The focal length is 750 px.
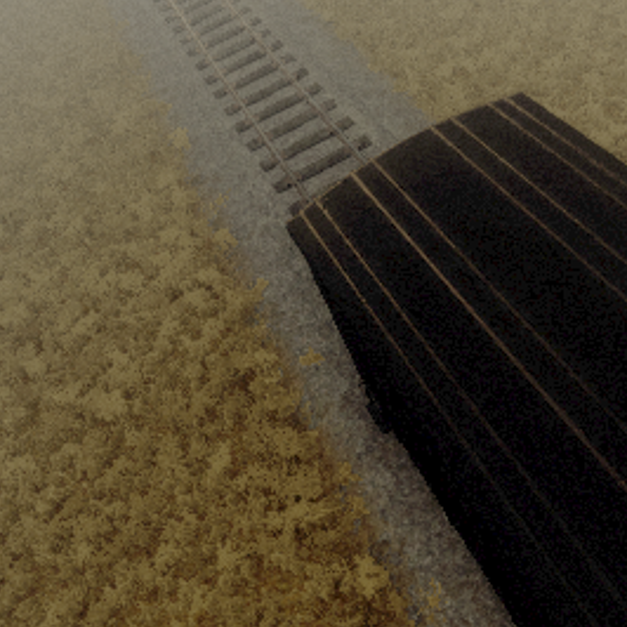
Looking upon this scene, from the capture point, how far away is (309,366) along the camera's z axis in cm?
1410

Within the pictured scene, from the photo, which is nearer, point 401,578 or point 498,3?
point 401,578

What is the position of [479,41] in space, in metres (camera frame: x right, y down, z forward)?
(4.38, -7.21, 19.05)

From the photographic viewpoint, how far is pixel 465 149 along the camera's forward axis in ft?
28.4

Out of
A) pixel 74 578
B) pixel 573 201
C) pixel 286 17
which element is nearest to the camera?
pixel 573 201

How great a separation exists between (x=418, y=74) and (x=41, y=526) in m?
13.3

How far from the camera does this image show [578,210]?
25.2 ft

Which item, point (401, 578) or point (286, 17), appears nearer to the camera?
point (401, 578)

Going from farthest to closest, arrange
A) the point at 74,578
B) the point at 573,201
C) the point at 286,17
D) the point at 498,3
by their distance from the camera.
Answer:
1. the point at 286,17
2. the point at 498,3
3. the point at 74,578
4. the point at 573,201

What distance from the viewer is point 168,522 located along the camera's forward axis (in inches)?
528

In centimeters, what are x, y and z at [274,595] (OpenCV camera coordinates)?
(-58, 409, 1198)

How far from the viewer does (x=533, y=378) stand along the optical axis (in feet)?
21.8

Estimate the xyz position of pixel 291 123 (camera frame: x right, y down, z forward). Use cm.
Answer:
(-57, -484, 1853)

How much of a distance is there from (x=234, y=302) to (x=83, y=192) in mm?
7071

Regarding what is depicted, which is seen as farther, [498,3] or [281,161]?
[498,3]

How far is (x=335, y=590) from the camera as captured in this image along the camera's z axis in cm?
1211

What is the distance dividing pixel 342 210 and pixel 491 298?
90.0 inches

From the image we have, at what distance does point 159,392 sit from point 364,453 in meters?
4.83

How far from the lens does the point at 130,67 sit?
2327 centimetres

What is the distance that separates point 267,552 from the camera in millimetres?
12550

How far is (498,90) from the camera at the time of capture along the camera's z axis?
1758cm

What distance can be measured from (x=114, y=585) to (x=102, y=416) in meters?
3.26

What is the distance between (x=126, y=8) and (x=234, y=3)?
5.33m
